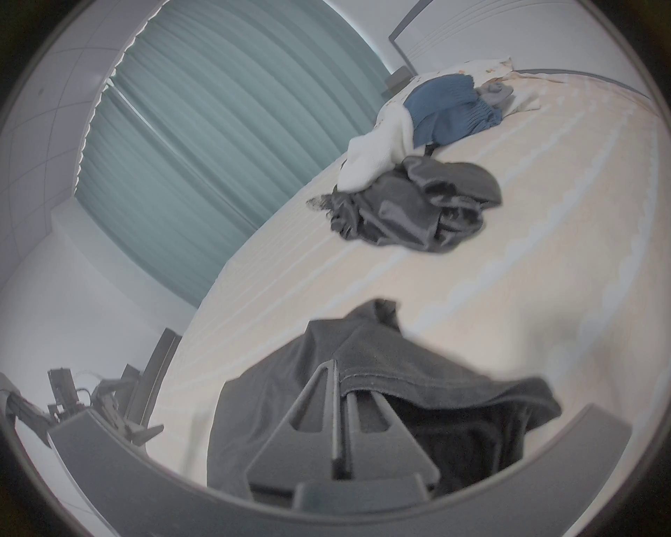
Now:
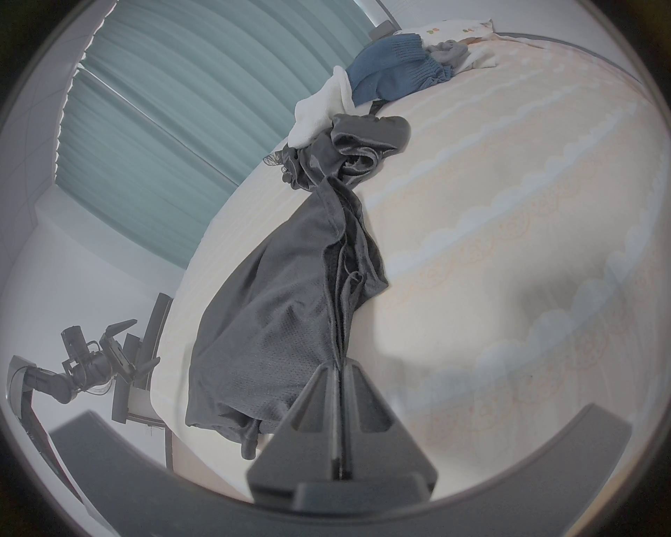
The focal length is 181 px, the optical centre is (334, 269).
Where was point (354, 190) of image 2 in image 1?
[458, 252]
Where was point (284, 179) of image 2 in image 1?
[332, 227]
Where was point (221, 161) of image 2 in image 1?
[240, 202]
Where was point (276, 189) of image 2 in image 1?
[317, 237]
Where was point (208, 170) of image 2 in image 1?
[227, 210]
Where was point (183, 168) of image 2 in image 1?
[202, 205]
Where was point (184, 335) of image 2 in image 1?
[195, 395]
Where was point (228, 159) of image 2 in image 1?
[247, 200]
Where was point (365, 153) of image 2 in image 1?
[465, 205]
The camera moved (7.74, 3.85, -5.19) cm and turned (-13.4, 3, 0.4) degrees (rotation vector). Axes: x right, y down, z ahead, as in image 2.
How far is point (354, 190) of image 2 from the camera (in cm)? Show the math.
Match in image 1: (458, 252)
Lens distortion: too large to triangulate
Depth: about 18.9 cm
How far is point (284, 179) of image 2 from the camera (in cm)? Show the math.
Match in image 1: (332, 227)
Lens distortion: too large to triangulate
Depth: about 31.8 cm
